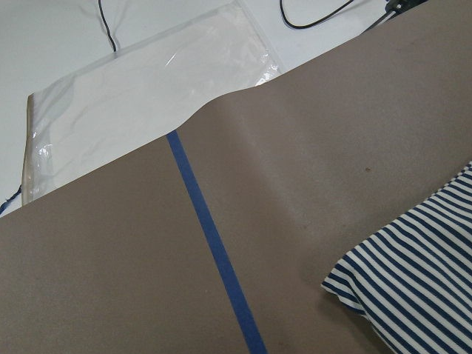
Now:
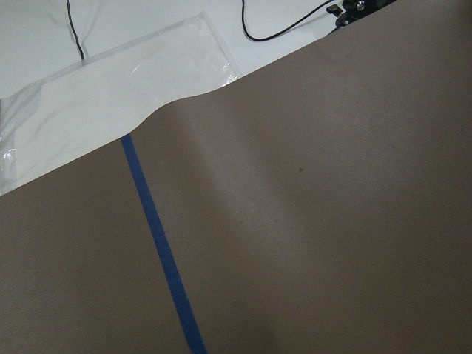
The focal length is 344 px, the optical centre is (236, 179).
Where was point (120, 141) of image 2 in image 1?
[166, 137]
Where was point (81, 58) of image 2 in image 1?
[113, 50]
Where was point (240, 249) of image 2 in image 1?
[305, 256]
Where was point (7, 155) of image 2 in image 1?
[43, 150]
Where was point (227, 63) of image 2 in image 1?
[266, 53]
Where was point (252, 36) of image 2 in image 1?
[292, 24]
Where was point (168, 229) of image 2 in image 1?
[223, 232]
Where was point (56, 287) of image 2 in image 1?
[108, 292]
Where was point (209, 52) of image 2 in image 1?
[247, 41]
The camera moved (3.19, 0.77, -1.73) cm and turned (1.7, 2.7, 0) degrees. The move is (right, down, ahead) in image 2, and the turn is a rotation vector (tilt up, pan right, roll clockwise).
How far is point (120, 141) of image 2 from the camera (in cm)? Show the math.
Same point in image 1: (166, 137)
Lens distortion: small
With the camera's turn undone = (166, 137) rotated by (-1.7, -2.7, 0) degrees = (149, 147)
Parallax in x = 149 - 120 = 29 px
Pixels from centre = 149 - 236 = -87 px
Depth = (focal length * move right - pixels from centre * move ahead) / parallax = (344 * 3.19 - (-87) * (-1.73)) / 29 = (1097.36 - 150.51) / 29 = 946.85 / 29 = 32.6 cm
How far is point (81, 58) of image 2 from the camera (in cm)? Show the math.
Same point in image 1: (113, 50)
Lens distortion: small
With the camera's turn undone = (113, 50) rotated by (-1.7, -2.7, 0) degrees = (96, 59)
Parallax in x = 96 - 81 = 15 px
Pixels from centre = 96 - 236 = -140 px
Depth = (focal length * move right - pixels from centre * move ahead) / parallax = (344 * 3.19 - (-140) * (-1.73)) / 15 = (1097.36 - 242.2) / 15 = 855.16 / 15 = 57.0 cm
